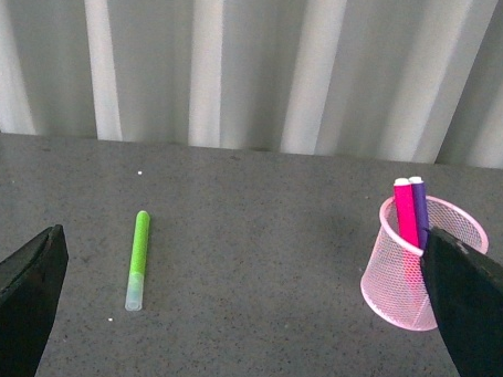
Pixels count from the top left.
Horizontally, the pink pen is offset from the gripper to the right.
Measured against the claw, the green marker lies left.
